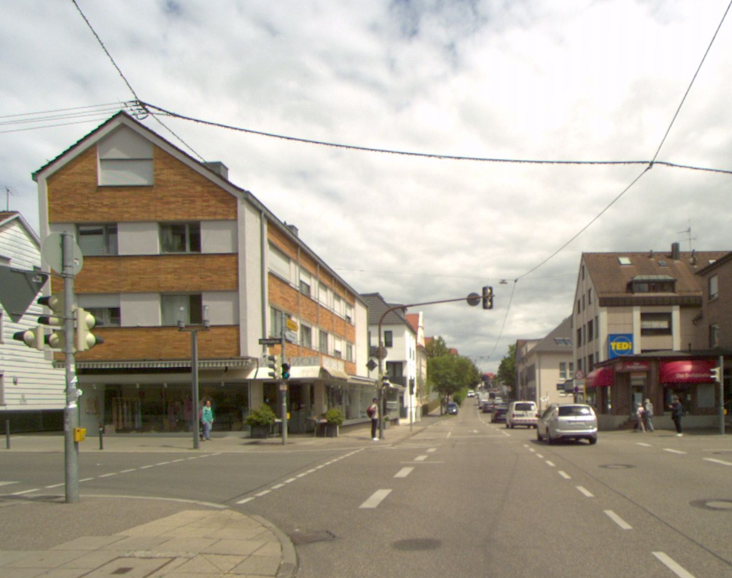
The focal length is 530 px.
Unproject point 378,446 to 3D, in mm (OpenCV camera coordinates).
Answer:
(493, 5836, 19458)

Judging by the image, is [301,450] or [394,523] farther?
[301,450]

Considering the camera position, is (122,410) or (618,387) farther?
(618,387)

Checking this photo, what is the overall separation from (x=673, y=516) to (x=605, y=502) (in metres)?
1.29

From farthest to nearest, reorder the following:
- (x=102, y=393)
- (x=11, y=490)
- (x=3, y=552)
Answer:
1. (x=102, y=393)
2. (x=11, y=490)
3. (x=3, y=552)

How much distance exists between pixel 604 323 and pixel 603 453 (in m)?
29.4

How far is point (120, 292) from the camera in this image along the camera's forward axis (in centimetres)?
2341

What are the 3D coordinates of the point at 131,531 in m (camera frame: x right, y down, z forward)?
(-2.87, 3.03, 6.80)

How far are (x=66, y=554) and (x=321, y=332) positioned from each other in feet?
86.5

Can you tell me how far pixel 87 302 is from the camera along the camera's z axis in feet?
77.8

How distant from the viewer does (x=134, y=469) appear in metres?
13.7

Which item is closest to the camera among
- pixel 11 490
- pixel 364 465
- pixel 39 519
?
pixel 39 519

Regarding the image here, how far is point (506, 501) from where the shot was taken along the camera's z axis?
25.9 feet

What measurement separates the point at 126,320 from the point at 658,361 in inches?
970

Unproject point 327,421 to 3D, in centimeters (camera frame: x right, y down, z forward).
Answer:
(-158, 571, 2296)

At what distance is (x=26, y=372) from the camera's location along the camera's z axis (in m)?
28.5

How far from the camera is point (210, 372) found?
23.0 metres

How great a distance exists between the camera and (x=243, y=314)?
22194mm

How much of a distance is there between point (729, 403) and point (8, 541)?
28.1 m

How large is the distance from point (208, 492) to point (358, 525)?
13.1ft

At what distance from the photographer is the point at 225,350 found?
2211 cm

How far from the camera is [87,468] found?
558 inches

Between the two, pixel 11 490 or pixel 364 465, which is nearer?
pixel 11 490
